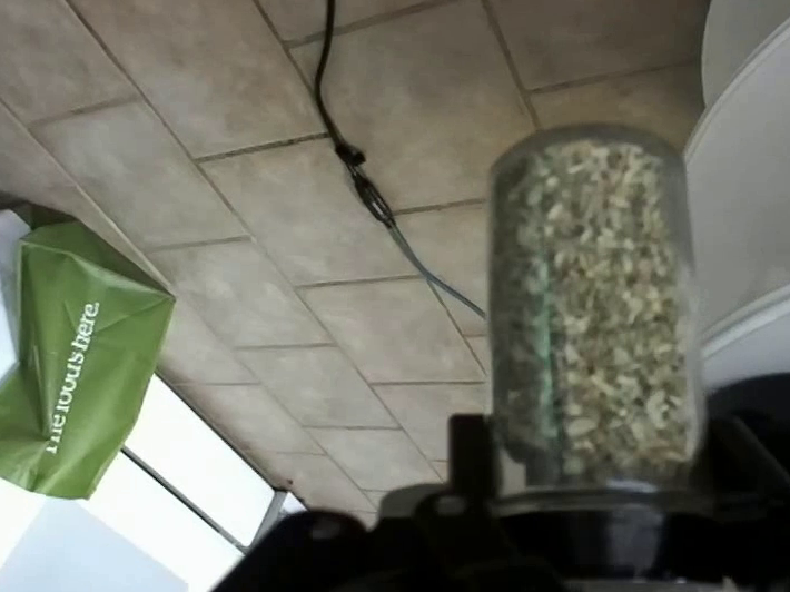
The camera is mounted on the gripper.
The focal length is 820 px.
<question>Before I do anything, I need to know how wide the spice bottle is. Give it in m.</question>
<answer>0.038</answer>
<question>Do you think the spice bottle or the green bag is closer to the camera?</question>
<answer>spice bottle</answer>
